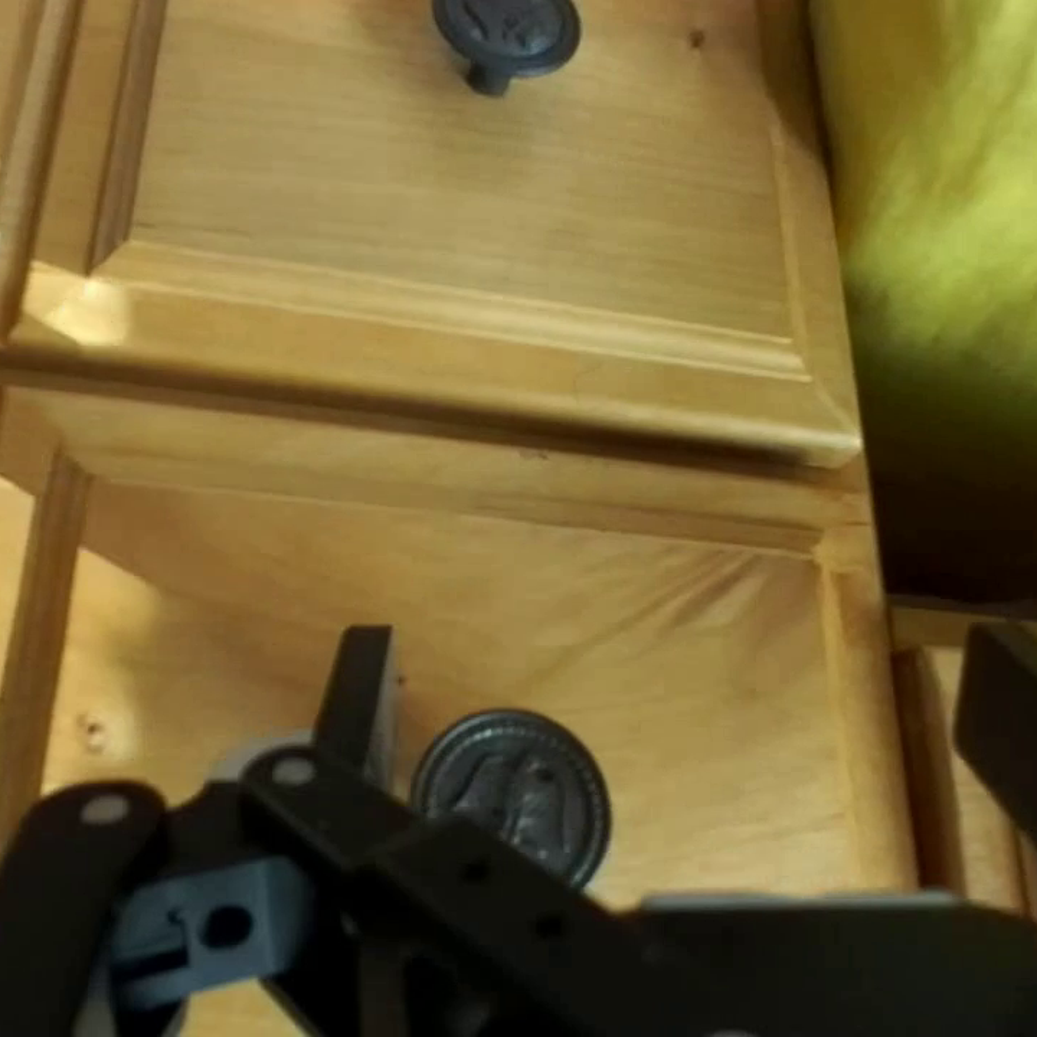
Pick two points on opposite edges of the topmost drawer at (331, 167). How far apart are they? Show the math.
Physical size ~ 16.8 cm
Endpoints: (57, 131), (831, 235)
Apparent size = sqrt((831 - 57)**2 + (235 - 131)**2) = 781 px
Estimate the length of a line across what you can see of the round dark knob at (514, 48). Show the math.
Physical size ~ 2.5 cm
Endpoints: (454, 48), (576, 48)
Apparent size = 576 - 454 = 122 px
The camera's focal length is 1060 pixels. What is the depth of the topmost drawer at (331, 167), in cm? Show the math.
Depth = focal length * physical size / apparent size = 1060 * 16.8 / 781 = 22.8 cm
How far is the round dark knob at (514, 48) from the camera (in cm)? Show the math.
Depth = focal length * physical size / apparent size = 1060 * 2.5 / 122 = 21.7 cm
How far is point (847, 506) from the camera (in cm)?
22.3
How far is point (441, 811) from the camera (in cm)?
15.4
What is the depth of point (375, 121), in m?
0.220
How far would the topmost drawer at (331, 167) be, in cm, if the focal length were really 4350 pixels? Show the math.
Depth = focal length * physical size / apparent size = 4350 * 16.8 / 781 = 93.6 cm
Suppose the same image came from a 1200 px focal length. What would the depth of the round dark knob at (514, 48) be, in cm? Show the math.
Depth = focal length * physical size / apparent size = 1200 * 2.5 / 122 = 24.6 cm
